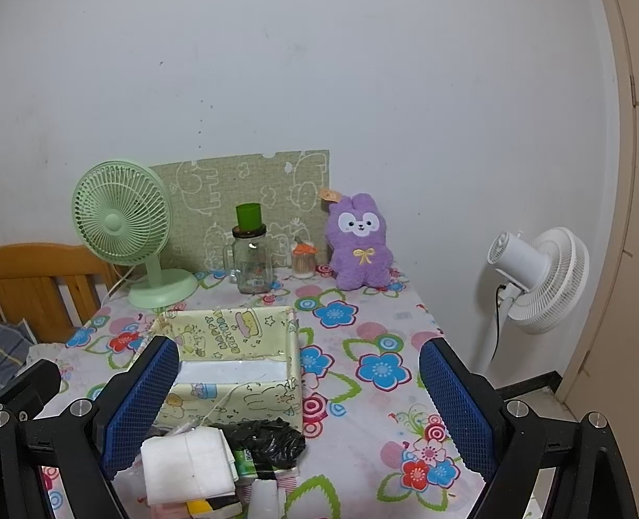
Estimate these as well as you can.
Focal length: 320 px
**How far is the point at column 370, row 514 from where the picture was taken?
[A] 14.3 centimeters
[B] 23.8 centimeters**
B

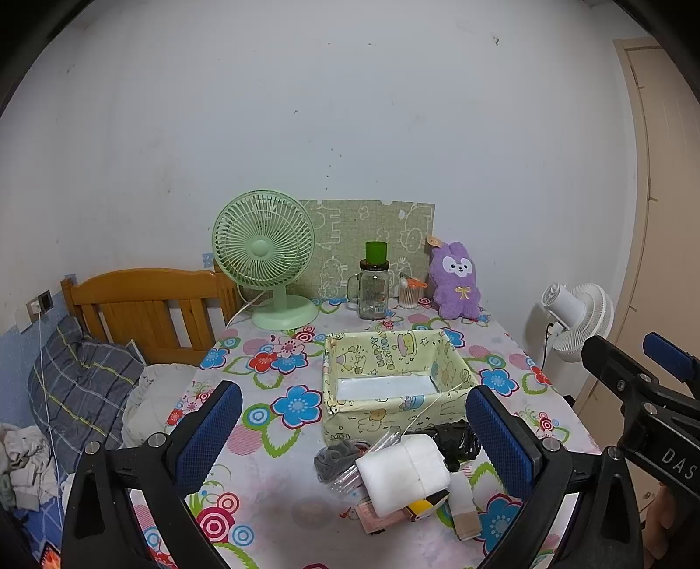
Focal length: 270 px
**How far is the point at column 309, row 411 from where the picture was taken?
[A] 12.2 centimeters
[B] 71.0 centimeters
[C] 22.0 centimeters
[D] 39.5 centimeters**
D

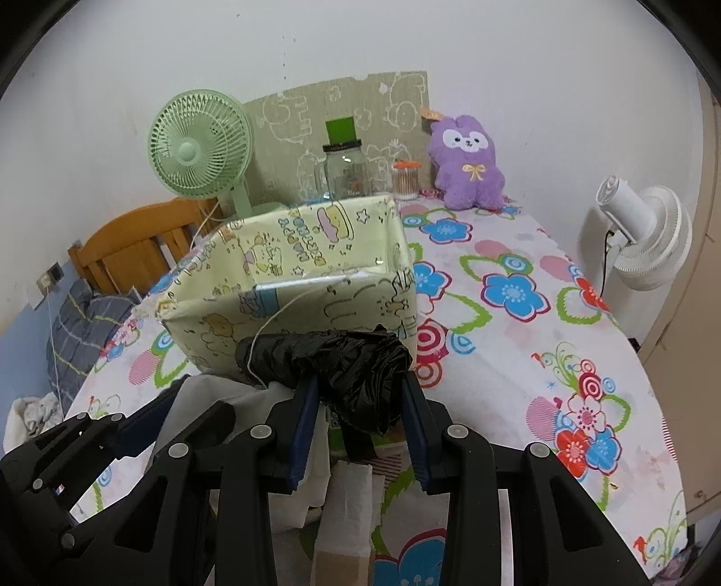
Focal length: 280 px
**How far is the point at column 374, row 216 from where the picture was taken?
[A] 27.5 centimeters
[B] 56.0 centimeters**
A

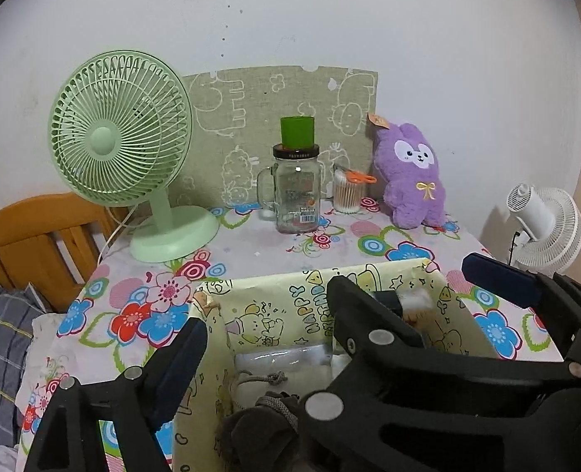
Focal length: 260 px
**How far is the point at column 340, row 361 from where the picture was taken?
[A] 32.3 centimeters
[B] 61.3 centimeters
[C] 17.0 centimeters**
C

